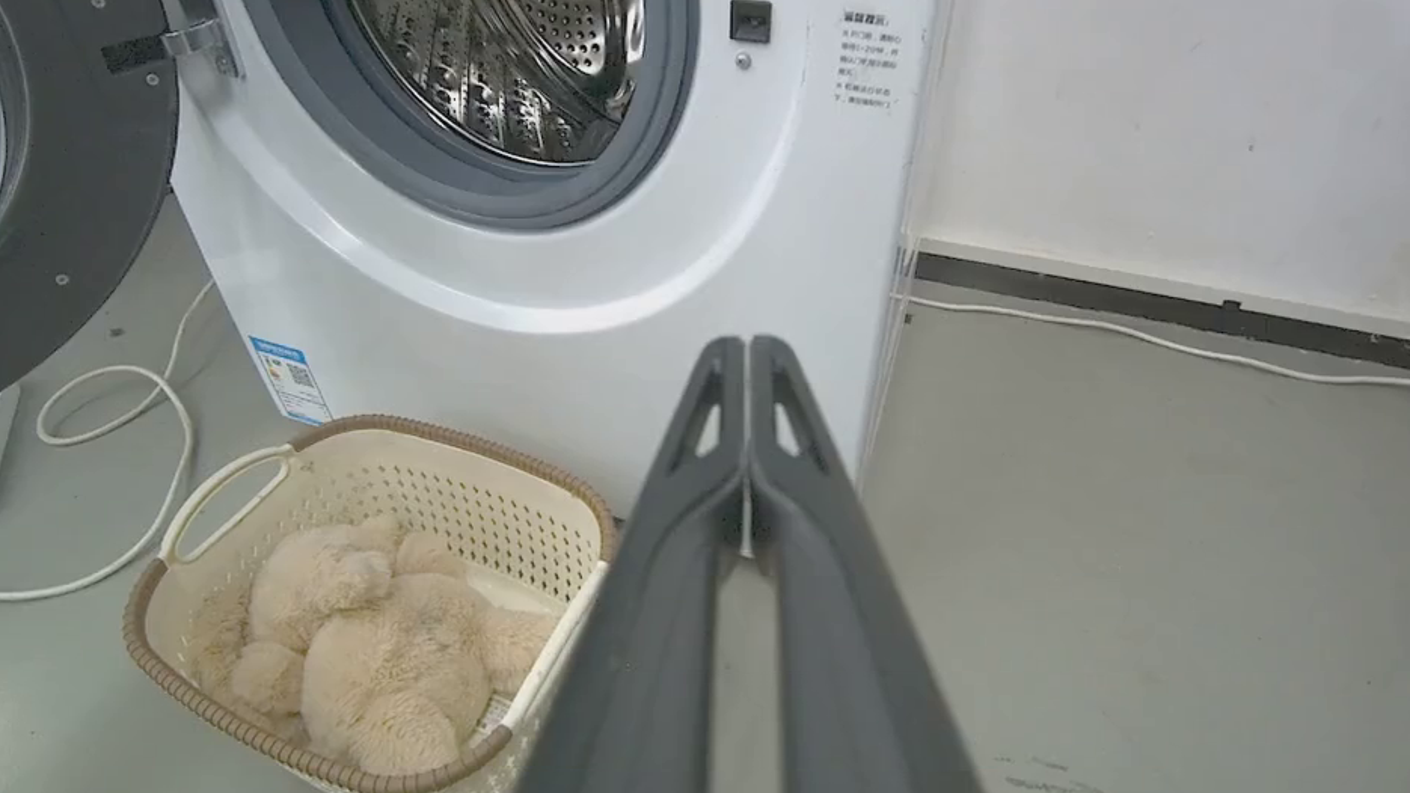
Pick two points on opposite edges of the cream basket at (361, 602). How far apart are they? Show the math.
Real size ≈ 25.9 cm
Opposite edges: (288, 768), (438, 429)
Apparent size = √((438 - 288)² + (768 - 429)²) = 371 px
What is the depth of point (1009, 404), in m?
0.85
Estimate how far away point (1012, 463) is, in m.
0.78
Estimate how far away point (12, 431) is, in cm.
80.6
